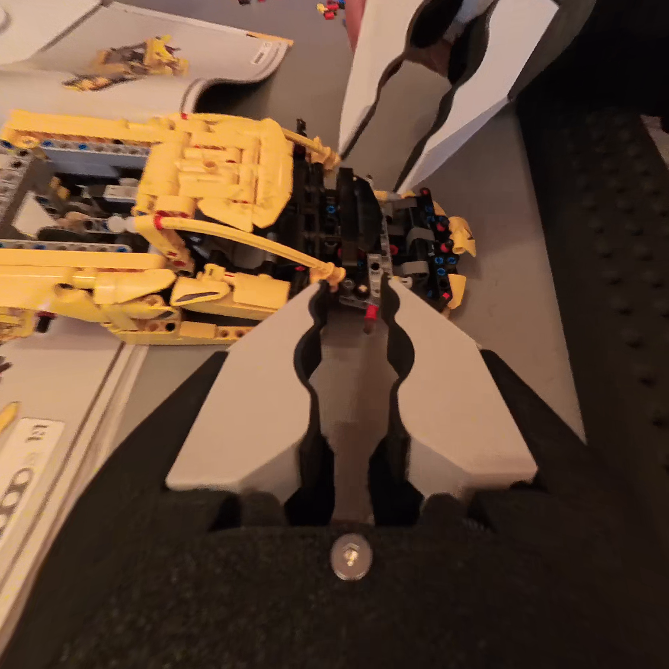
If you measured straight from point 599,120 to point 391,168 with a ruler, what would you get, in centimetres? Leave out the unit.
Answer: 19.4
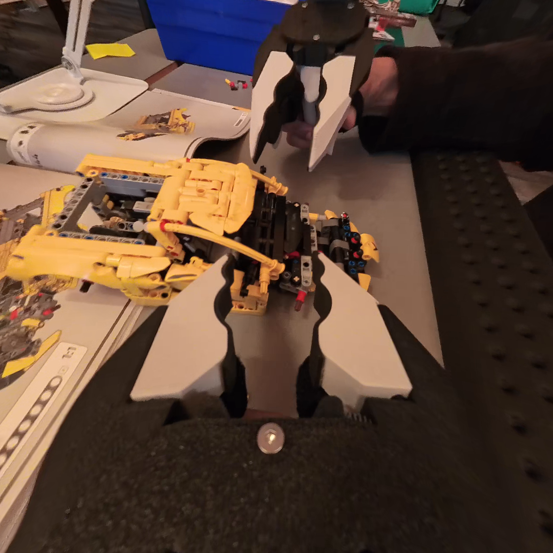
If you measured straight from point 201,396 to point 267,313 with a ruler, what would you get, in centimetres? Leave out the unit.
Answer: 12.5
